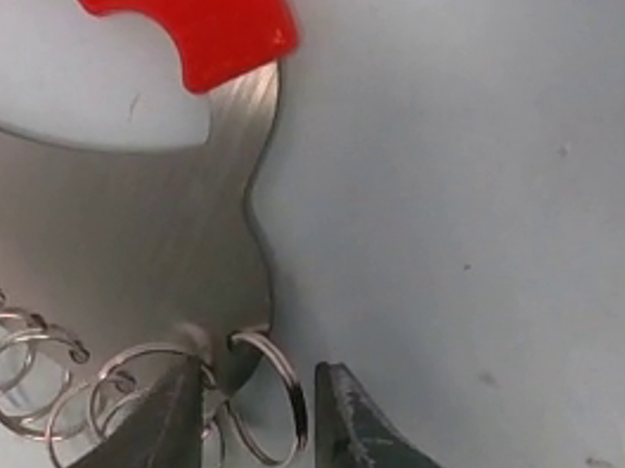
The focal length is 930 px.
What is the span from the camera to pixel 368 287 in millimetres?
147

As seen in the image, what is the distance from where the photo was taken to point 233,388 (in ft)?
0.509

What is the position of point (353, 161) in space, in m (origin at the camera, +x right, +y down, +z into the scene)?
(0.006, -0.011, 0.145)

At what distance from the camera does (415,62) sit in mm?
140

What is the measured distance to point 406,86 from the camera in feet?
0.462

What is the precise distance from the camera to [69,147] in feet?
0.537

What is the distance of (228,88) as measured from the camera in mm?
150

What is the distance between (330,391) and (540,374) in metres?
0.032

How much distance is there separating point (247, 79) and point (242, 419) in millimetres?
58

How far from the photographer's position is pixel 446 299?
5.63 inches

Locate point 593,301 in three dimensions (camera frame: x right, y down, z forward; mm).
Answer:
(40, 10, 135)

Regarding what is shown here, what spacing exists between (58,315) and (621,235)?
0.099 meters

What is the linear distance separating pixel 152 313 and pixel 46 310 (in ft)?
0.077

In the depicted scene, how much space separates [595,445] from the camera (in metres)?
0.138

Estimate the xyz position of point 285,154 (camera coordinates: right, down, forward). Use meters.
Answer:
(-0.005, -0.013, 0.149)

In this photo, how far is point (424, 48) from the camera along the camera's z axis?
139mm

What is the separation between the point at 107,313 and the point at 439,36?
0.075 m
